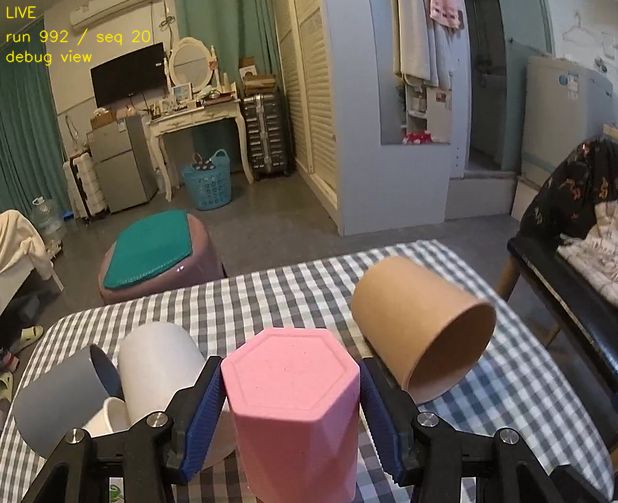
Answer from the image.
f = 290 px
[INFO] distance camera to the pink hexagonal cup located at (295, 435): 8 cm
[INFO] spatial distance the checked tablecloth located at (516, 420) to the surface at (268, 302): 26 cm
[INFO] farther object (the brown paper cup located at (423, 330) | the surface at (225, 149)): the surface at (225, 149)
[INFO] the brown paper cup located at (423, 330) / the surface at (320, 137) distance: 161 cm
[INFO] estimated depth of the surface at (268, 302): 30 cm
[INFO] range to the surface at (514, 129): 133 cm
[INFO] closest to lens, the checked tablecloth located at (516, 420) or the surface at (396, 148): the checked tablecloth located at (516, 420)
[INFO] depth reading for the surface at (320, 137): 161 cm
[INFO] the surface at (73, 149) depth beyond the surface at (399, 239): 74 cm
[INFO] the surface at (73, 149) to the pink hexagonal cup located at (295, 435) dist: 336 cm
